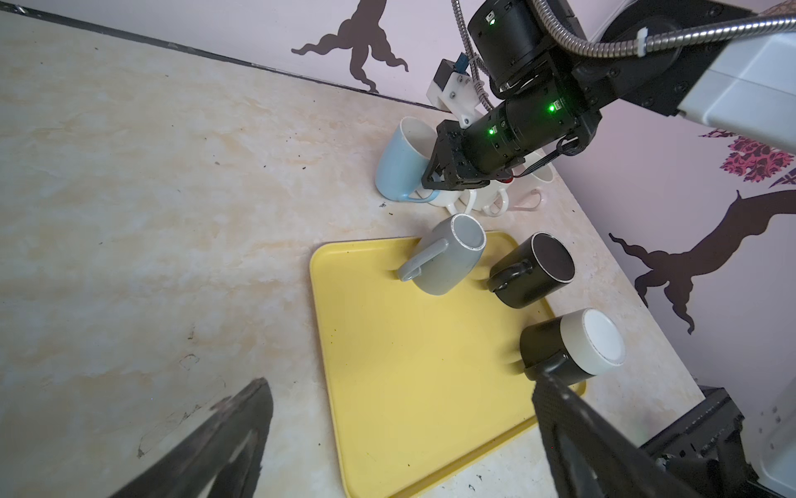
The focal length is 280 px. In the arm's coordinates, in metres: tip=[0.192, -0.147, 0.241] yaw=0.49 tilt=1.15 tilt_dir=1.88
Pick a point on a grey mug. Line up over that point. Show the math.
Grey mug: at (446, 255)
Where the gripper would land: (313, 440)
Offset right in the image ≈ 0.119 m
Offset up in the image ≈ 0.177 m
Image right, in the arm's axes = (cos(yaw), sin(yaw)) = (cos(0.49), sin(0.49)) = (0.882, 0.471)
Image up, in the arm's axes = (-sin(yaw), cos(yaw)) = (-0.471, 0.882)
Move = offset right × image right + offset up × image up = 0.119 × (0.882, 0.471) + 0.177 × (-0.471, 0.882) = (0.022, 0.212) m
Target = tip + move = (0.192, -0.147) + (0.022, 0.212) = (0.214, 0.065) m
Length of the move = √(0.022² + 0.212²) = 0.213 m
Already lined up (within 0.02 m)? 0.213 ≥ 0.02, so no
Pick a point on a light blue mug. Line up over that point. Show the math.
Light blue mug: at (410, 147)
Where the gripper would land: (313, 440)
Offset right in the image ≈ 0.058 m
Offset up in the image ≈ 0.299 m
Image right, in the arm's axes = (cos(yaw), sin(yaw)) = (cos(0.49), sin(0.49)) = (0.882, 0.471)
Image up, in the arm's axes = (-sin(yaw), cos(yaw)) = (-0.471, 0.882)
Move = offset right × image right + offset up × image up = 0.058 × (0.882, 0.471) + 0.299 × (-0.471, 0.882) = (-0.090, 0.291) m
Target = tip + move = (0.192, -0.147) + (-0.090, 0.291) = (0.102, 0.144) m
Length of the move = √((-0.090)² + 0.291²) = 0.305 m
Already lined up (within 0.02 m)? 0.305 ≥ 0.02, so no
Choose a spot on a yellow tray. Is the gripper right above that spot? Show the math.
Yellow tray: at (429, 386)
Where the gripper would land: (313, 440)
Offset right in the image ≈ 0.128 m
Offset up in the image ≈ 0.052 m
Image right, in the arm's axes = (cos(yaw), sin(yaw)) = (cos(0.49), sin(0.49)) = (0.882, 0.471)
Image up, in the arm's axes = (-sin(yaw), cos(yaw)) = (-0.471, 0.882)
Move = offset right × image right + offset up × image up = 0.128 × (0.882, 0.471) + 0.052 × (-0.471, 0.882) = (0.088, 0.106) m
Target = tip + move = (0.192, -0.147) + (0.088, 0.106) = (0.280, -0.041) m
Length of the move = √(0.088² + 0.106²) = 0.138 m
Lined up (within 0.02 m)? 0.138 ≥ 0.02, so no
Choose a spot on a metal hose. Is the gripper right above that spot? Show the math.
Metal hose: at (703, 37)
Where the gripper would land: (313, 440)
Offset right in the image ≈ 0.150 m
Offset up in the image ≈ 0.167 m
Image right, in the arm's axes = (cos(yaw), sin(yaw)) = (cos(0.49), sin(0.49)) = (0.882, 0.471)
Image up, in the arm's axes = (-sin(yaw), cos(yaw)) = (-0.471, 0.882)
Move = offset right × image right + offset up × image up = 0.150 × (0.882, 0.471) + 0.167 × (-0.471, 0.882) = (0.054, 0.218) m
Target = tip + move = (0.192, -0.147) + (0.054, 0.218) = (0.246, 0.071) m
Length of the move = √(0.054² + 0.218²) = 0.225 m
Lined up (within 0.02 m)? 0.225 ≥ 0.02, so no
